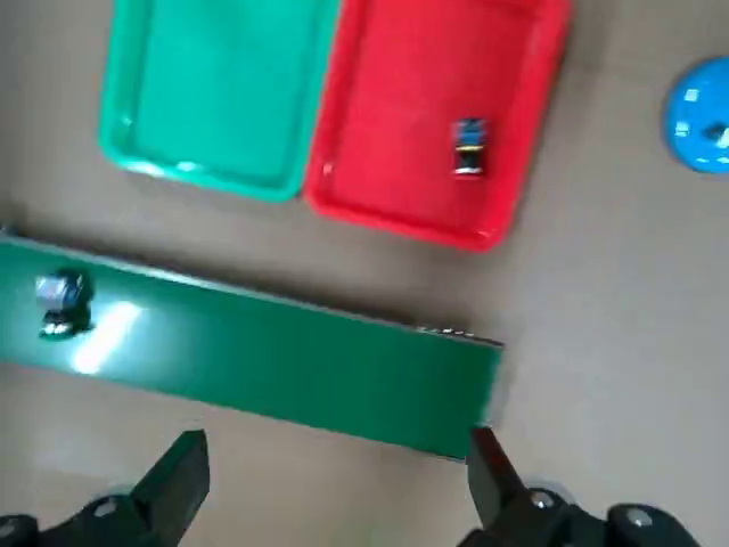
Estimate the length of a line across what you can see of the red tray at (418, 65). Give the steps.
Real size ≈ 26.4 cm
Edge pixels: (327, 82), (538, 129)
Size in the image = √((538 − 327)² + (129 − 82)²) = 216 px
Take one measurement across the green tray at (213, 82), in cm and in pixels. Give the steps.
Real size ≈ 26.1 cm
Edge pixels: (106, 71), (317, 102)
Size in the image = √((317 − 106)² + (102 − 71)²) = 213 px
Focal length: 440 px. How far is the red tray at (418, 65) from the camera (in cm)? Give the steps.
Distance from the camera = focal length × real size / size in the image = 440 × 26.4 / 216 = 53.8 cm
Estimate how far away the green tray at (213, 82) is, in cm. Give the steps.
Distance from the camera = focal length × real size / size in the image = 440 × 26.1 / 213 = 53.9 cm
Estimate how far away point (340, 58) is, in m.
0.532
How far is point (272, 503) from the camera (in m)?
0.654
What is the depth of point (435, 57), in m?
0.553
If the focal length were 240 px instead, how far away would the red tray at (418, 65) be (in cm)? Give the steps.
Distance from the camera = focal length × real size / size in the image = 240 × 26.4 / 216 = 29.3 cm
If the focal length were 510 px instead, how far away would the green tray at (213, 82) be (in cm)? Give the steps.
Distance from the camera = focal length × real size / size in the image = 510 × 26.1 / 213 = 62.5 cm
